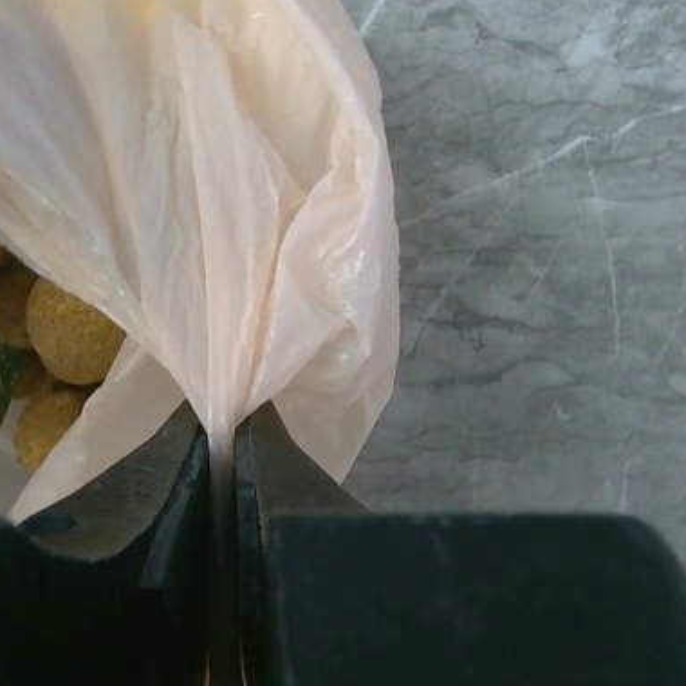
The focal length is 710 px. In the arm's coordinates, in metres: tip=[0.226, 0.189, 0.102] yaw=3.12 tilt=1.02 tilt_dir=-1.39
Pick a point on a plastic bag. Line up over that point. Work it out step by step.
Plastic bag: pixel (139, 91)
Going straight down, the gripper lands at: (330, 394)
Gap right in the picture: about -0.024 m
Gap up in the picture: about 0.071 m
Picture right, in the arm's axes = (cos(yaw), sin(yaw)) = (cos(3.12), sin(3.12)) = (-1.000, 0.022)
Picture up, in the arm's axes = (-sin(yaw), cos(yaw)) = (-0.022, -1.000)
Move = gap right * picture right + gap up * picture up = -0.024 * (-1.000, 0.022) + 0.071 * (-0.022, -1.000) = (0.022, -0.072) m
Goal = tip + move = (0.226, 0.189) + (0.022, -0.072) = (0.248, 0.117) m
Length of the move = sqrt(0.022^2 + (-0.072)^2) = 0.075 m
Already lined up (within 0.02 m)? 0.075 >= 0.02, so no
